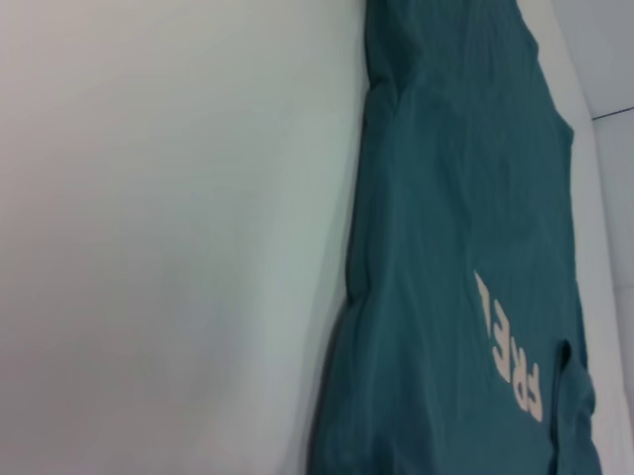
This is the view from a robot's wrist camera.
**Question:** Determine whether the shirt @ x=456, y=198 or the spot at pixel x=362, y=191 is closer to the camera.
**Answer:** The spot at pixel x=362, y=191

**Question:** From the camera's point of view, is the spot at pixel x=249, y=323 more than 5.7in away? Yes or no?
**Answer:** Yes

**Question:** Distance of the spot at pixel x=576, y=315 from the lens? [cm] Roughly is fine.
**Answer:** 69cm

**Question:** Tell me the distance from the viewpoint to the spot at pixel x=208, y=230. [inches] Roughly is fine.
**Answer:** 7in

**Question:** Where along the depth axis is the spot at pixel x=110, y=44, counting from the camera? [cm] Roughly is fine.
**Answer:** 17cm

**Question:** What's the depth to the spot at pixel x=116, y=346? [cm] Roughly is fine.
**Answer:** 15cm

